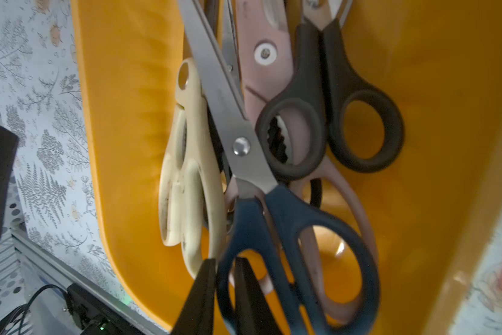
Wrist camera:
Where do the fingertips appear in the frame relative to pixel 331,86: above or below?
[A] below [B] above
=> [A] below
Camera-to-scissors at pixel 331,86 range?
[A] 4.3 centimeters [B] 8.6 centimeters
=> [B] 8.6 centimeters
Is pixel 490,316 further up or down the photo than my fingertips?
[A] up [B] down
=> [B] down
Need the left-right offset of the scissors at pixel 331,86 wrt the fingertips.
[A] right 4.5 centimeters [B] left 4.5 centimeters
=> [A] right 4.5 centimeters
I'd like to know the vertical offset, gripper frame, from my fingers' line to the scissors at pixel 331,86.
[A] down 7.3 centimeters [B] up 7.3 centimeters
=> [B] up 7.3 centimeters
